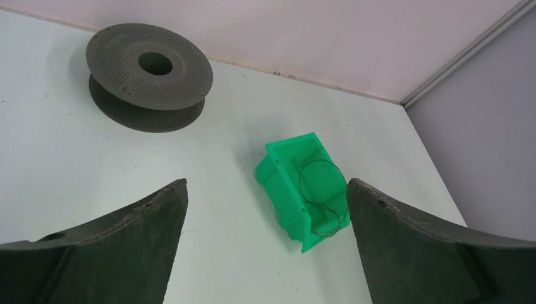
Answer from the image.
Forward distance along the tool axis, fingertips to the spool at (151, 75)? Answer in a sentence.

The forward offset of the spool at (151, 75) from the gripper's fingertips along the tool axis is 29.8 cm.

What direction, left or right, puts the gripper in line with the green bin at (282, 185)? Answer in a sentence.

For alignment with the green bin at (282, 185), the direction of travel is right.

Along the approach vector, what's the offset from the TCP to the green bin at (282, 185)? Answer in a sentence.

Looking down the gripper's axis, the fingertips are behind the green bin at (282, 185) by 16.7 cm.

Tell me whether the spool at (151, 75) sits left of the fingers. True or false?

true

